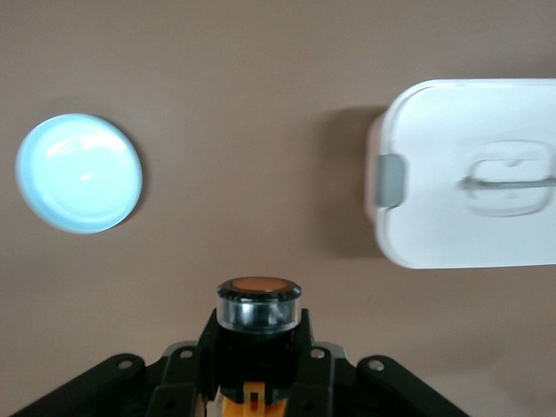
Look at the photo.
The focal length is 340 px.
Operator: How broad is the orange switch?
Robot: About 3.3 cm
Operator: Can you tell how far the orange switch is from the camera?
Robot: About 12.7 cm
